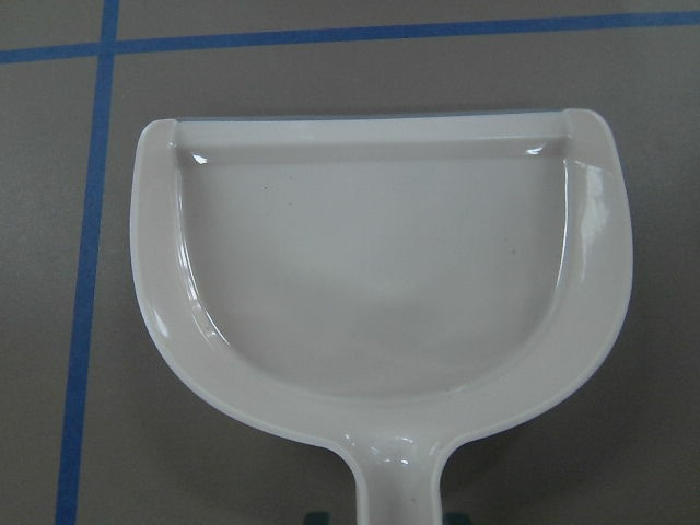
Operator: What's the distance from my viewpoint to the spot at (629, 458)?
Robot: ~9.4 in
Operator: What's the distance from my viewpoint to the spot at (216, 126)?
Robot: ~10.9 in
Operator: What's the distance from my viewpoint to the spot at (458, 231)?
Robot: ~10.4 in
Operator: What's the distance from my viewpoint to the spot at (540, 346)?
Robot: ~9.5 in
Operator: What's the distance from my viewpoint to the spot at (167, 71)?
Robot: ~12.2 in
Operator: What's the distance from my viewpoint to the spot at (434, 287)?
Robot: ~10.1 in
